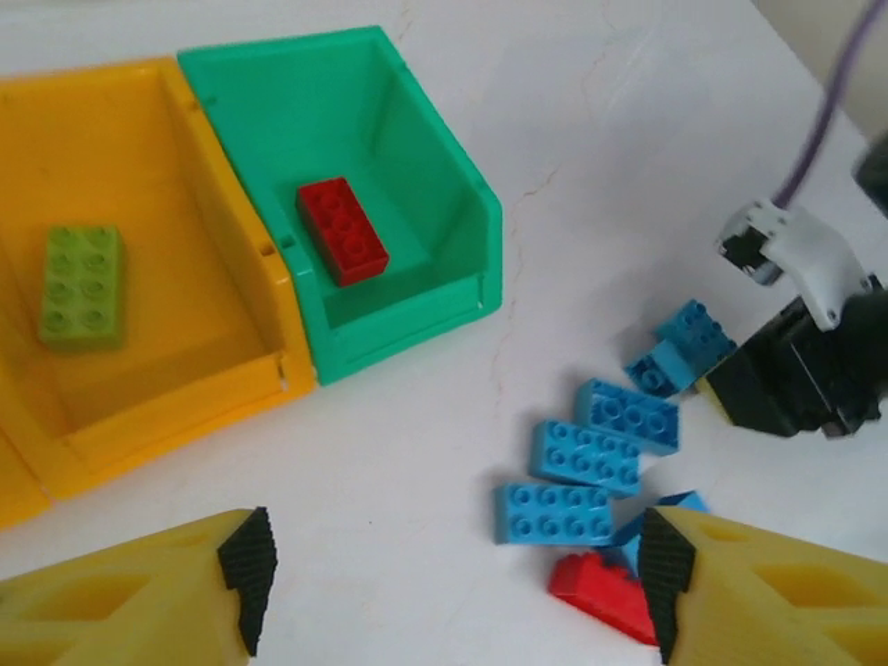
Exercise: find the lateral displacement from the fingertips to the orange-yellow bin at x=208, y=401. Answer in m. left: 0.111 m
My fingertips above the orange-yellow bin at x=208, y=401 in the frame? no
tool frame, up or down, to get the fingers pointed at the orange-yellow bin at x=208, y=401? down
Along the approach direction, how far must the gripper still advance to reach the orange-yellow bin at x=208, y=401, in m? about 0.142 m
